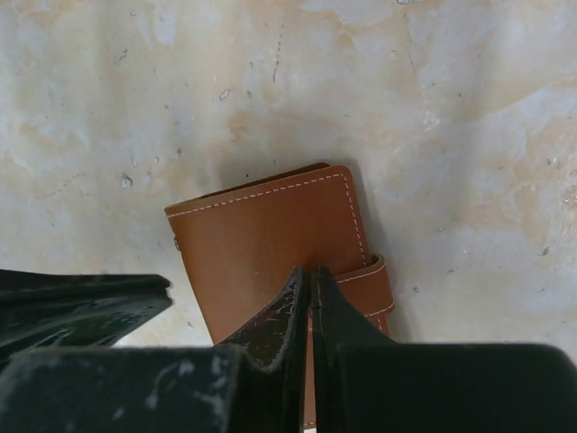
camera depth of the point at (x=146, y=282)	7 in
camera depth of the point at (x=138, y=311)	7 in
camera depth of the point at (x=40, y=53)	9 in
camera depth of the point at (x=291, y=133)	6 in
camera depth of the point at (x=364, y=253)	6 in
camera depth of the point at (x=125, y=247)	10 in
